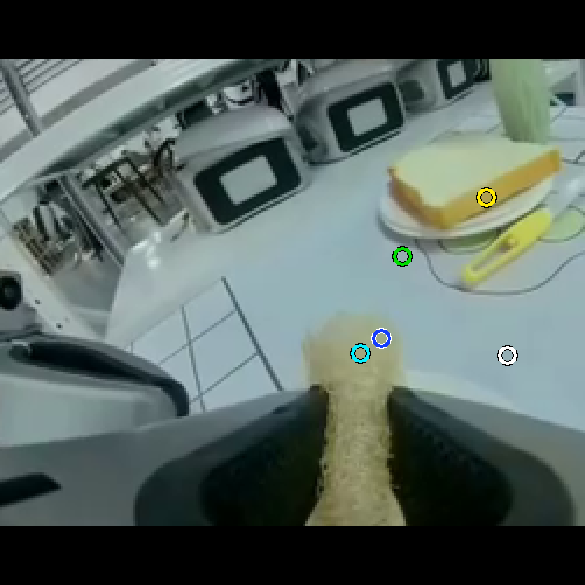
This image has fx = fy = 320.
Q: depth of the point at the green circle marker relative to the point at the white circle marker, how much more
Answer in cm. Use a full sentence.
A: Seen from the camera, the point at the green circle marker lies further off than the point at the white circle marker by about 9.5 cm.
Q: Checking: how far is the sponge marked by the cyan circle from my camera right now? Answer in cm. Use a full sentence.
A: The distance from the camera to the sponge marked by the cyan circle is 9.3 cm.
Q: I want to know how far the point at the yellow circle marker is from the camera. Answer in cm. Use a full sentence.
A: The depth of the point at the yellow circle marker is 17.8 cm.
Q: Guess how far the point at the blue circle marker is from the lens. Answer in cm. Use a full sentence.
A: The distance between the lens and the point at the blue circle marker is 9.4 cm.
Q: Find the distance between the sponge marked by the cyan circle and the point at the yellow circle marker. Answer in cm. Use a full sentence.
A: The sponge marked by the cyan circle and the point at the yellow circle marker are 15.9 cm apart.
